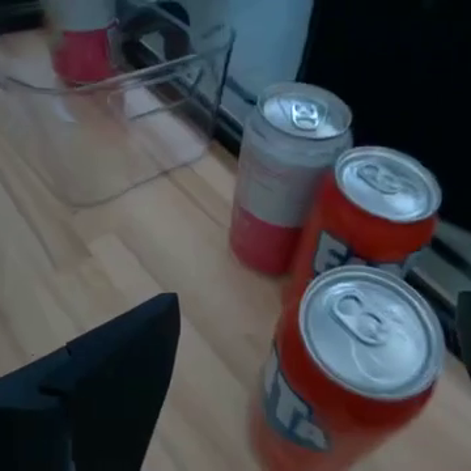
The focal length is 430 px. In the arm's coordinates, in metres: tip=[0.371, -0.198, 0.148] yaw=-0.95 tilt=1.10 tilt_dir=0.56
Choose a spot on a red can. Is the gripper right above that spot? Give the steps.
Red can: pixel (373, 220)
Going straight down, the gripper lands at: (270, 416)
Offset right in the picture ≈ 0.043 m
Offset up in the picture ≈ 0.077 m
Picture right, in the arm's axes = (cos(yaw), sin(yaw)) = (cos(-0.95), sin(-0.95)) = (0.582, -0.813)
Picture up, in the arm's axes = (-sin(yaw), cos(yaw)) = (0.813, 0.582)
Move = offset right × picture right + offset up × picture up = 0.043 × (0.582, -0.813) + 0.077 × (0.813, 0.582) = (0.088, 0.010) m
New position = tip + move = (0.371, -0.198) + (0.088, 0.010) = (0.459, -0.188) m
Length of the move = √(0.088² + 0.010²) = 0.089 m
Lined up (within 0.02 m)? 0.089 ≥ 0.02, so no
